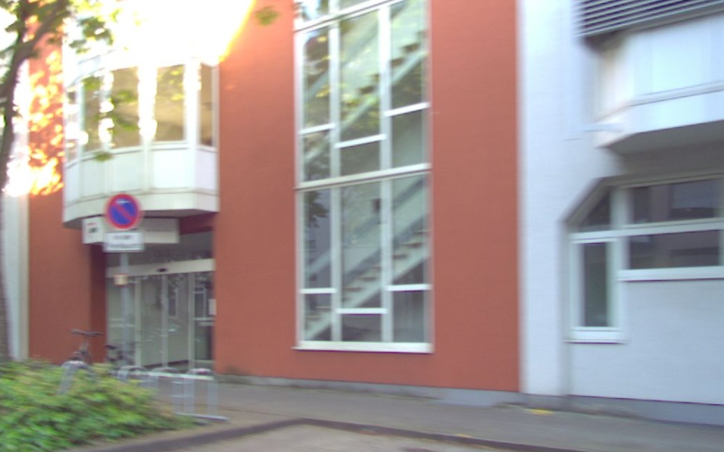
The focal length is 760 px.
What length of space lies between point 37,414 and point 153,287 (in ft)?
37.9

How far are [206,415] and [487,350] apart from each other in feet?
13.9

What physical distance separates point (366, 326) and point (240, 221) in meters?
3.12

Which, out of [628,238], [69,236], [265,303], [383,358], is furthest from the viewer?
[69,236]

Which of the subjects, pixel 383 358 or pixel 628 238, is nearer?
pixel 628 238

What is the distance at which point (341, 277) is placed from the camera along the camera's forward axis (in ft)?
49.8

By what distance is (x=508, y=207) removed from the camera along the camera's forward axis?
11368 millimetres

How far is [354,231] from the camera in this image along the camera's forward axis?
15.1 m

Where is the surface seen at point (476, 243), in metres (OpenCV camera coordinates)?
(1.69, 0.26, 11.63)

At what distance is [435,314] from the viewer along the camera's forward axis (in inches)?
468

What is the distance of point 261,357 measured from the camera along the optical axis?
544 inches

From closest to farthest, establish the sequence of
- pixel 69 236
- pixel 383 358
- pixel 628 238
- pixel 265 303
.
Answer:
1. pixel 628 238
2. pixel 383 358
3. pixel 265 303
4. pixel 69 236

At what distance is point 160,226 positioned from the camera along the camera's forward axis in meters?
15.2

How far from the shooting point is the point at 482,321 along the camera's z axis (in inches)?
450

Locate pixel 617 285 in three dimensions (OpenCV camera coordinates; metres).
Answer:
(3.36, 0.79, 10.48)

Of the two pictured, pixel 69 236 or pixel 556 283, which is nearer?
pixel 556 283

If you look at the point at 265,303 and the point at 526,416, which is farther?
the point at 265,303

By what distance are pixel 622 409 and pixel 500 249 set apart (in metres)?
2.72

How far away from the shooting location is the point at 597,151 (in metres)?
10.5

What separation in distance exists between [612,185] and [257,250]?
251 inches

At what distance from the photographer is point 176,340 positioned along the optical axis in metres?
19.2

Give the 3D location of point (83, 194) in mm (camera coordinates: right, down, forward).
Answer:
(-5721, -654, 15127)

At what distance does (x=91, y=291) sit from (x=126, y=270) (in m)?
1.01
